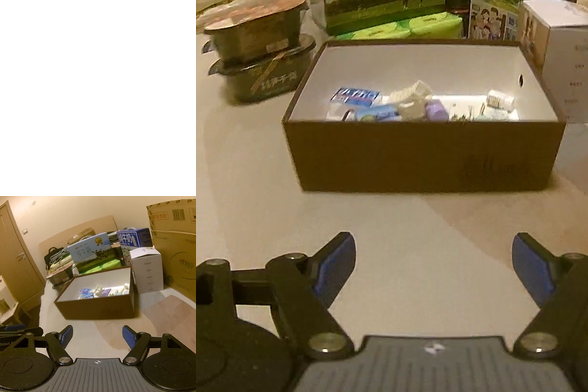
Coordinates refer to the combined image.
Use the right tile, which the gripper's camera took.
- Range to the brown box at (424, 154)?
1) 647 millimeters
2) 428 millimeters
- 2
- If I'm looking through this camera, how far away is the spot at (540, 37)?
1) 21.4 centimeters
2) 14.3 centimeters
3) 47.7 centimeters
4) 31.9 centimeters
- 3
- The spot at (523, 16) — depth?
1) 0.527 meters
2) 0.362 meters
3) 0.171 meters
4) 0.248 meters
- 1
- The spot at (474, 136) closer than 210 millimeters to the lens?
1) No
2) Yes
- 1
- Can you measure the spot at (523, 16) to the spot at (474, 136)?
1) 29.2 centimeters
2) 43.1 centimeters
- 1
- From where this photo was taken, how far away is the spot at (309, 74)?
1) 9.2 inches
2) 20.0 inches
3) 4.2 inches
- 2
